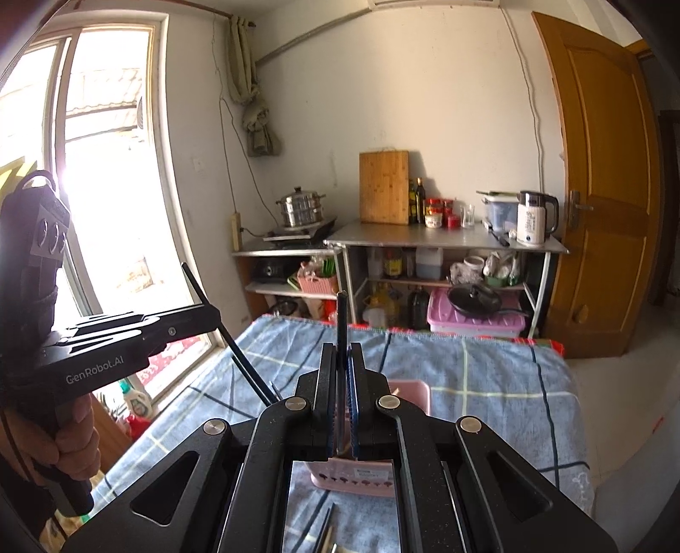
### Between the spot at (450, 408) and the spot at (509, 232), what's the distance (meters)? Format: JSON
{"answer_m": 1.035}

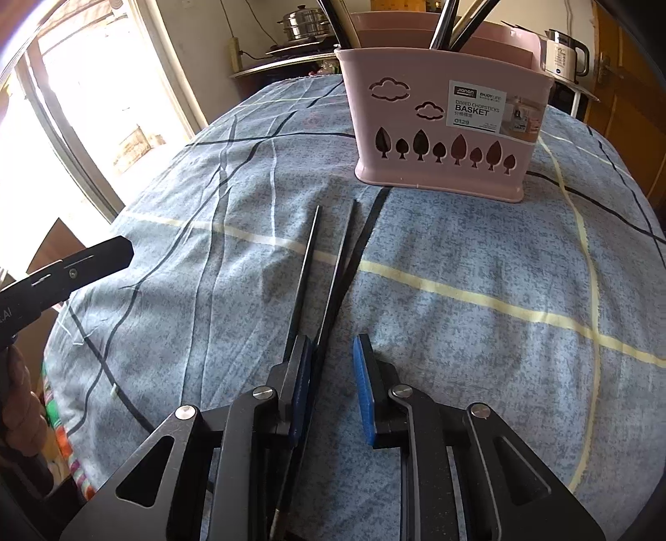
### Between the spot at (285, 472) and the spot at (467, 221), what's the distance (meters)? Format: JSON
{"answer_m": 0.186}

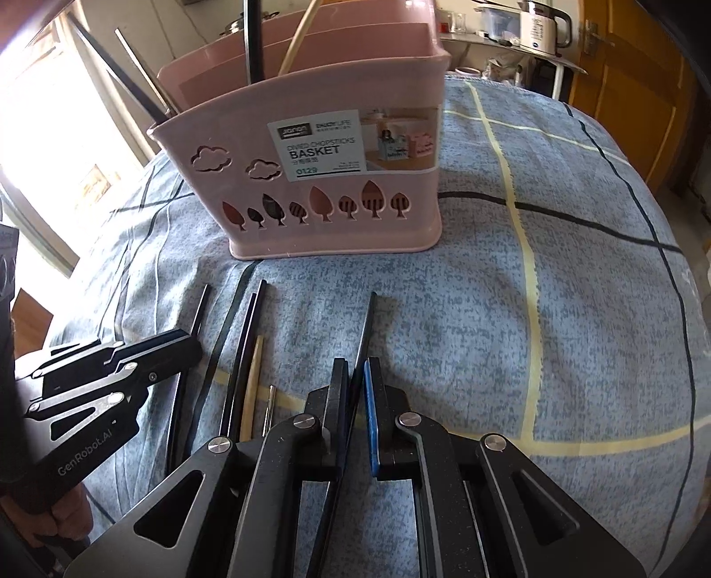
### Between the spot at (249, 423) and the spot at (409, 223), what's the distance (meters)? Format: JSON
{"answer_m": 0.136}

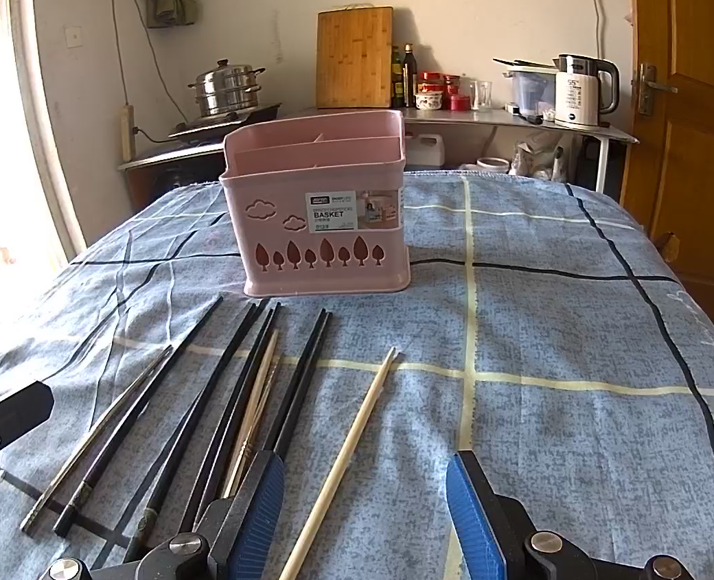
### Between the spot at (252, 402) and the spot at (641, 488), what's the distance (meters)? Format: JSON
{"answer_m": 0.232}

